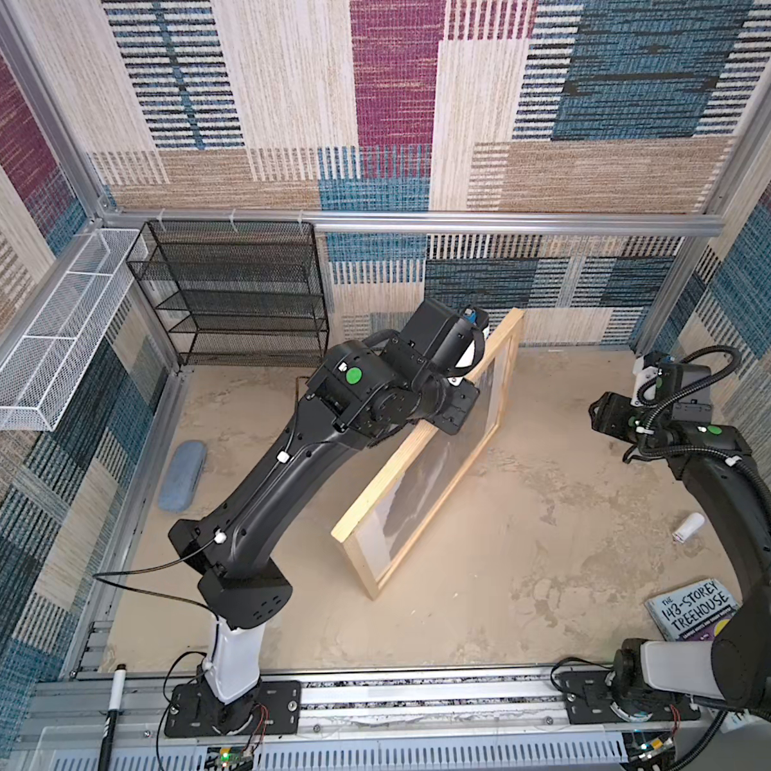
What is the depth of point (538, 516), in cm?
94.9
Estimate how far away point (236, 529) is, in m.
0.440
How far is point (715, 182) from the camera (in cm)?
94.0
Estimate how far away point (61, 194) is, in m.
0.864
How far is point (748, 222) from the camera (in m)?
0.900
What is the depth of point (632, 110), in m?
0.839
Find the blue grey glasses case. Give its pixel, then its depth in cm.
(183, 473), 98.3 cm
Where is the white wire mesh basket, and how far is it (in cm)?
(33, 384), 72.0 cm
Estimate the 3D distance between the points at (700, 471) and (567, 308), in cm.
70.9
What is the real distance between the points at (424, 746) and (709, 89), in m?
1.147
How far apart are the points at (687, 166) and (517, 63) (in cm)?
39.6
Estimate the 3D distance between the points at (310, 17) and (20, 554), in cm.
92.0
